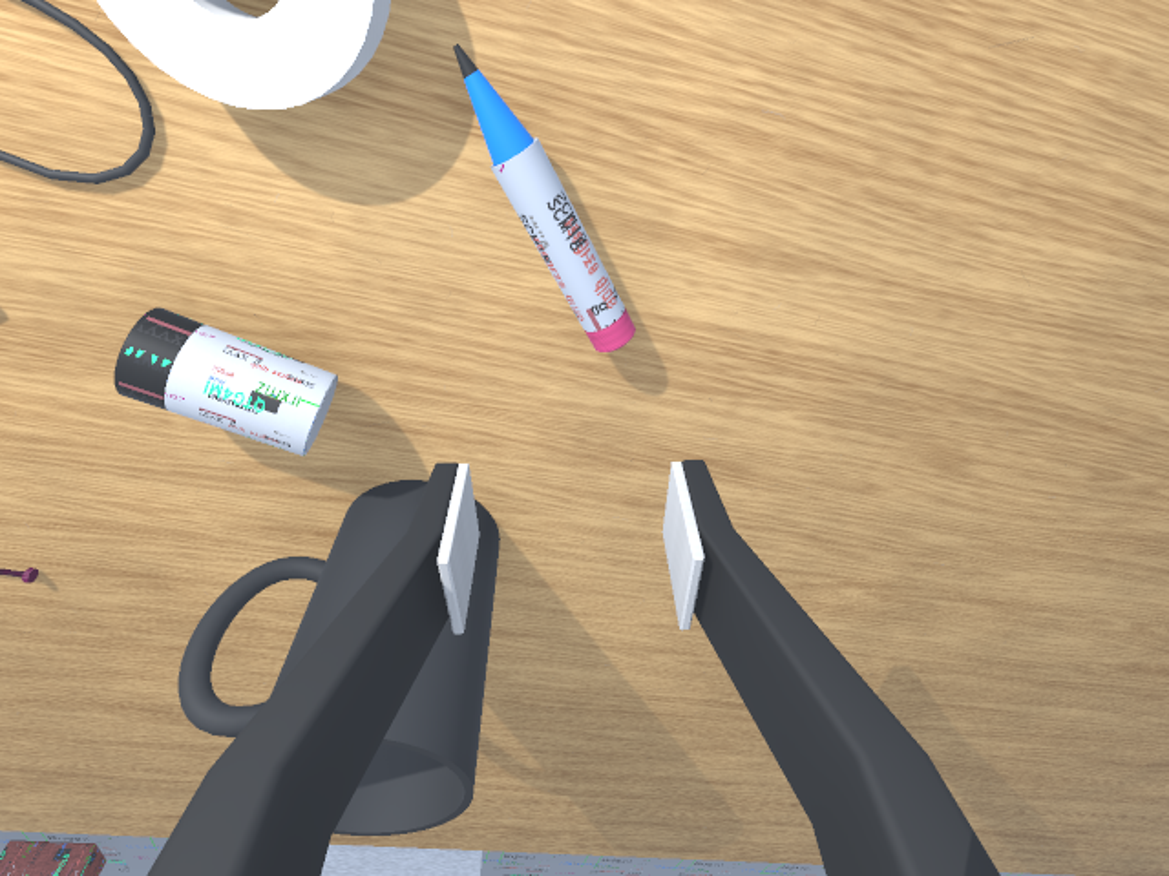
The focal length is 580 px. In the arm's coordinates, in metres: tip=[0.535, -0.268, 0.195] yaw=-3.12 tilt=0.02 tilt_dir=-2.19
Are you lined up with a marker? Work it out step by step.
Marker: pixel (548, 214)
Spot straight below the gripper: (565, 316)
Error right in the image ≈ -0.004 m
Error up in the image ≈ 0.041 m
Image right, in the arm's axes = (cos(yaw), sin(yaw)) = (cos(-3.12), sin(-3.12)) = (-1.000, -0.022)
Image up, in the arm's axes = (-sin(yaw), cos(yaw)) = (0.022, -1.000)
Move = error right × image right + error up × image up = -0.004 × (-1.000, -0.022) + 0.041 × (0.022, -1.000) = (0.005, -0.041) m
Goal = tip + move = (0.535, -0.268) + (0.005, -0.041) = (0.540, -0.309) m
Distance to move = √(0.005² + (-0.041)²) = 0.041 m
Lined up (within 0.02 m)? 0.041 ≥ 0.02, so no
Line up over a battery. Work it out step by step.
Battery: pixel (223, 380)
Spot straight below the gripper: (565, 316)
Error right in the image ≈ -0.115 m
Error up in the image ≈ -0.009 m
Image right, in the arm's axes = (cos(yaw), sin(yaw)) = (cos(-3.12), sin(-3.12)) = (-1.000, -0.022)
Image up, in the arm's axes = (-sin(yaw), cos(yaw)) = (0.022, -1.000)
Move = error right × image right + error up × image up = -0.115 × (-1.000, -0.022) + (-0.009) × (0.022, -1.000) = (0.115, 0.012) m
Goal = tip + move = (0.535, -0.268) + (0.115, 0.012) = (0.650, -0.256) m
Distance to move = √(0.115² + 0.012²) = 0.116 m
Already lined up (within 0.02 m)? 0.116 ≥ 0.02, so no
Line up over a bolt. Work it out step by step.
Bolt: pixel (26, 575)
Spot straight below the gripper: (565, 316)
Error right in the image ≈ -0.263 m
Error up in the image ≈ -0.129 m
Image right, in the arm's axes = (cos(yaw), sin(yaw)) = (cos(-3.12), sin(-3.12)) = (-1.000, -0.022)
Image up, in the arm's axes = (-sin(yaw), cos(yaw)) = (0.022, -1.000)
Move = error right × image right + error up × image up = -0.263 × (-1.000, -0.022) + (-0.129) × (0.022, -1.000) = (0.260, 0.135) m
Goal = tip + move = (0.535, -0.268) + (0.260, 0.135) = (0.795, -0.133) m
Distance to move = √(0.260² + 0.135²) = 0.293 m
Already lined up (within 0.02 m)? 0.293 ≥ 0.02, so no
